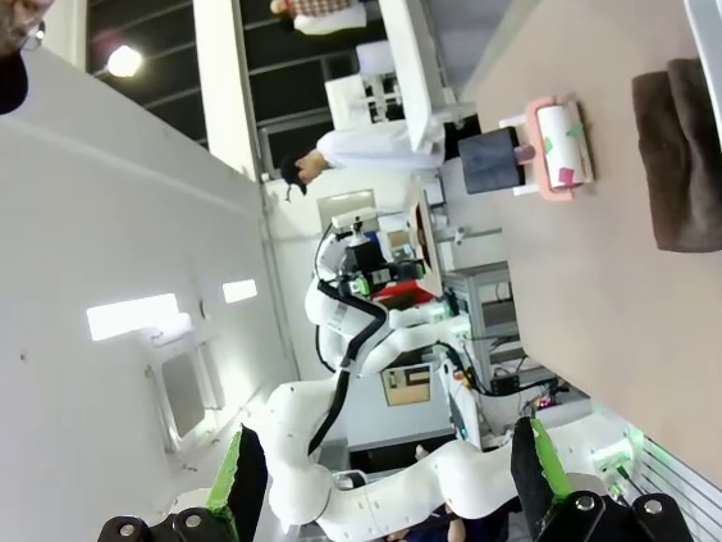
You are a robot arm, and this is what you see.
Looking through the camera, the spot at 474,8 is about 10.2 feet away.
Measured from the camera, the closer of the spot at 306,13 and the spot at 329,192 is the spot at 306,13.
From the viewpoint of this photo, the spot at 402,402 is 10.7 feet away.
